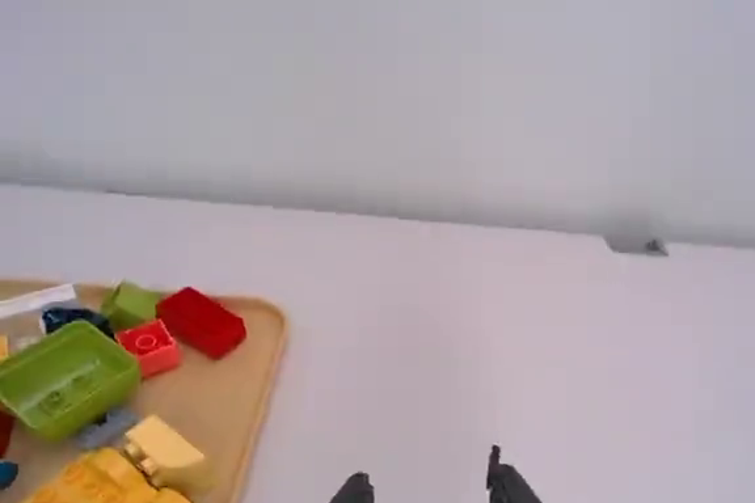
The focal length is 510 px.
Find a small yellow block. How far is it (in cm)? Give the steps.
Pixel: (174, 457)
Edge pixels: (131, 427), (203, 489)
Span in the image = sqrt((203 - 131)**2 + (489 - 427)**2) = 95 px
Real span ~ 5.6 cm
Depth = focal length * real span / span in the image = 510 * 5.6 / 95 = 30.1 cm
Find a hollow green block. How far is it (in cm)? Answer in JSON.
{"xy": [66, 385], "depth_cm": 30.7}
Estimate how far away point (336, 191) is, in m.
0.57
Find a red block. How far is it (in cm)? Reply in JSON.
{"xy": [201, 322], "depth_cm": 38.1}
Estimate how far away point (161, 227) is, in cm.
50.7
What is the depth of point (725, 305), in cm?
50.4
